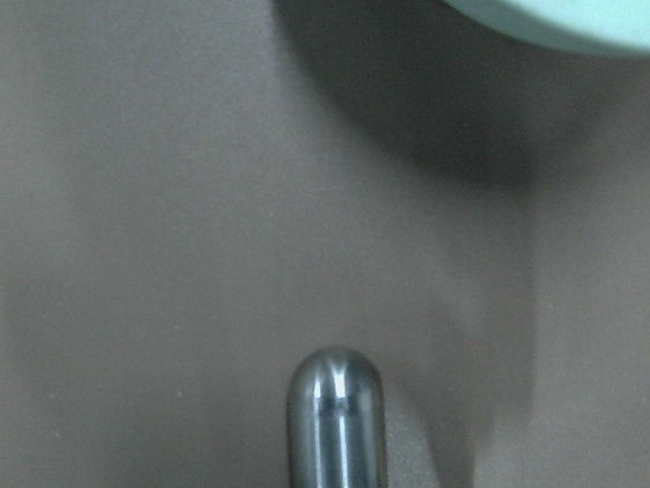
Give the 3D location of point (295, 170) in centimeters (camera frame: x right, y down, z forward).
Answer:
(-0.8, -2.0, 14.5)

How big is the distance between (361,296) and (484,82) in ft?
0.22

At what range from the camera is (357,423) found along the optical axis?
13.6 cm

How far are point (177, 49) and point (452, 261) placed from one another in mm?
94

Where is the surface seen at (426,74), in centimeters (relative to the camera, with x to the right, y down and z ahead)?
(2.7, -4.6, 14.4)

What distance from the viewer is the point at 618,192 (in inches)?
5.94

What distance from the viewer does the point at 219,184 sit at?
14.4 centimetres

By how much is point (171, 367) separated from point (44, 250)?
47mm

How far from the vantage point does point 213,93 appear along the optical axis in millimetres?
142

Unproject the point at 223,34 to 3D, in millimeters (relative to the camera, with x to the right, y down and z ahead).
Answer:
(-27, -55, 140)

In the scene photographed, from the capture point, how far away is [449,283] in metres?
0.15

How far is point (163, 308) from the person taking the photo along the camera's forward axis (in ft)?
0.48

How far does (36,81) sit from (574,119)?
0.14m

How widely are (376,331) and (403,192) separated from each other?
4.0 centimetres

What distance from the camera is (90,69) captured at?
0.14 metres

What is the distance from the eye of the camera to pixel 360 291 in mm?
150

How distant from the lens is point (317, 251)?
148 millimetres

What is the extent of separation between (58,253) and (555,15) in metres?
0.13
